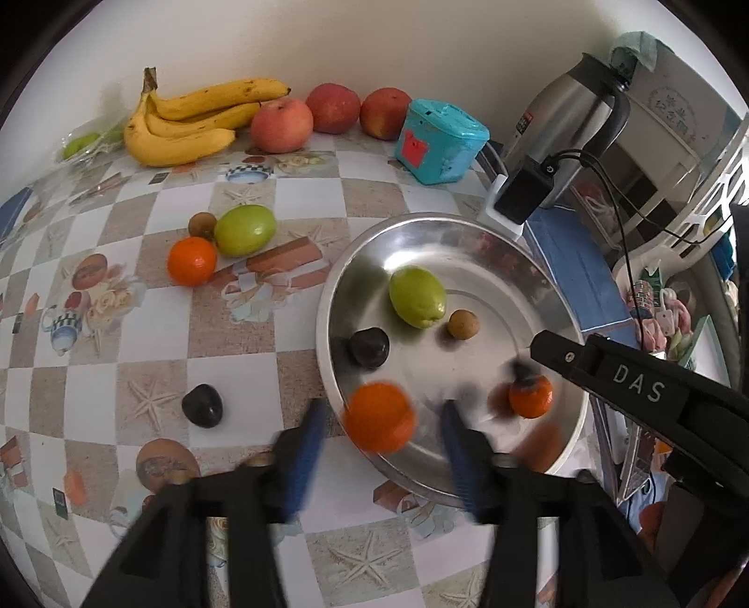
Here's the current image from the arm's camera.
### If a robot correctly reported which side of the small brown fruit seen at (464,323) the round orange seen at (191,264) is on, what did it report, right or left?
1: left
2: right
1

### Starting at the middle of the photo, does the path to the round orange seen at (191,264) head away from or towards the left border?
1: away from
2: towards
2

### Which half of the picture (right or left) would you mask so that the part of the wide steel bowl seen at (487,275) stays visible?
1: left
2: right
1

